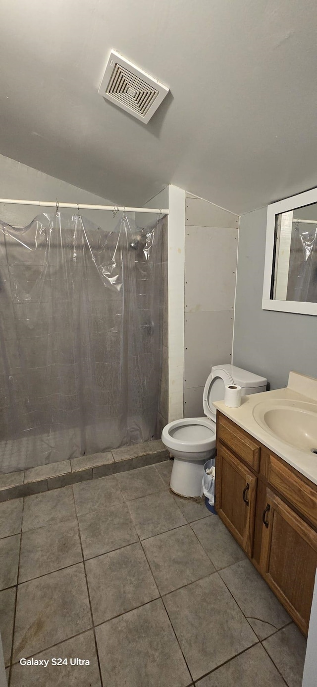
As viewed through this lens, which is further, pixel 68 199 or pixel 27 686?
pixel 68 199

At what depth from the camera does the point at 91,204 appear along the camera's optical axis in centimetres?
257

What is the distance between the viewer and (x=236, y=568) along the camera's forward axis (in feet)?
4.59

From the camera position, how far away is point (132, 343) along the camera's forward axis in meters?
2.12

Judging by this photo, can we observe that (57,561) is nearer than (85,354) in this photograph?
Yes

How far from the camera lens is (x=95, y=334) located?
2.01 m

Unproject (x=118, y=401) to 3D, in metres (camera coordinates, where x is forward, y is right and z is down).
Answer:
(2.16, -0.31, 0.44)

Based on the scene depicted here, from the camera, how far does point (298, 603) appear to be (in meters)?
1.03

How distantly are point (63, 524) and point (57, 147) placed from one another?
2329 mm

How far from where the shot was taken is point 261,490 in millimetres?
1202

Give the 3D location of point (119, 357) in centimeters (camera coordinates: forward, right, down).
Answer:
(210, -29, 10)

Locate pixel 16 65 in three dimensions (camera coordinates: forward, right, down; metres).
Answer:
(1.20, -0.61, -1.19)

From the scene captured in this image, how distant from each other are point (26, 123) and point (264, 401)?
2.05 m

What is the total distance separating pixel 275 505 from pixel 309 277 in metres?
1.15

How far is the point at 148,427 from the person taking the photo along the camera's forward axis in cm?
232

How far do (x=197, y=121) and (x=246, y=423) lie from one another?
4.54 feet

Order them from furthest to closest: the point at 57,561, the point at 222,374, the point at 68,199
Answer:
the point at 68,199, the point at 222,374, the point at 57,561

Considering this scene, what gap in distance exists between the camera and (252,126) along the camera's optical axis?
1212 millimetres

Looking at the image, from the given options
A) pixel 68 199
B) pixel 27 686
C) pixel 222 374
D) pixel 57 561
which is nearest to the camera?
pixel 27 686

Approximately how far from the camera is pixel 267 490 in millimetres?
1160

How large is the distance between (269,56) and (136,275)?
1.31 metres

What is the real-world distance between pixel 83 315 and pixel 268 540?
1.62 m

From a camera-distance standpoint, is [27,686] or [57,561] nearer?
[27,686]
